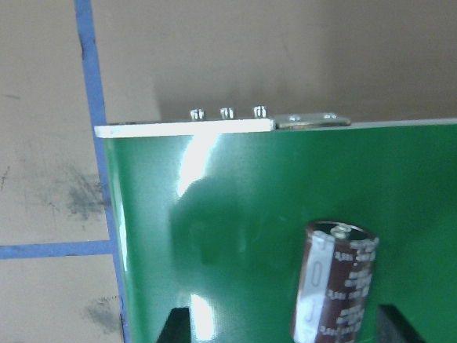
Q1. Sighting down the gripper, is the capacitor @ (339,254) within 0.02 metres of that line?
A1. No

